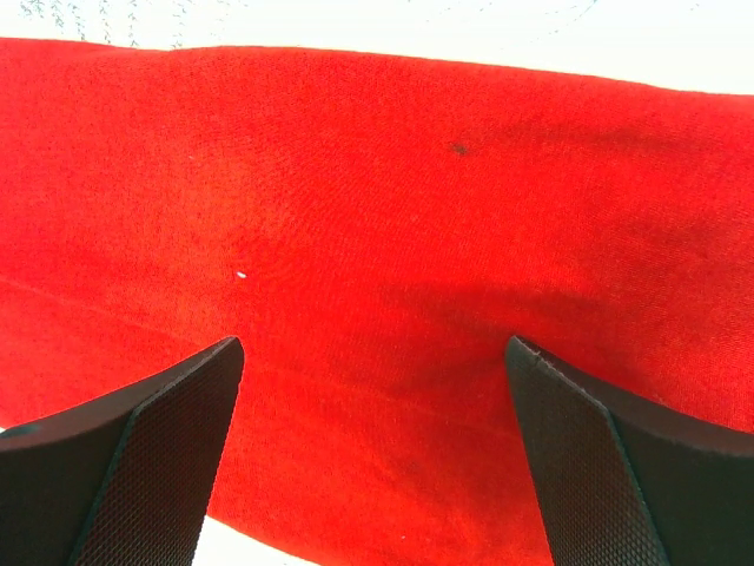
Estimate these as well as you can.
Question: Tell the distance of the fingers tips to the cloth at column 372, row 217. In m, please. No need to be exact. Digits only.
Answer: 0.04

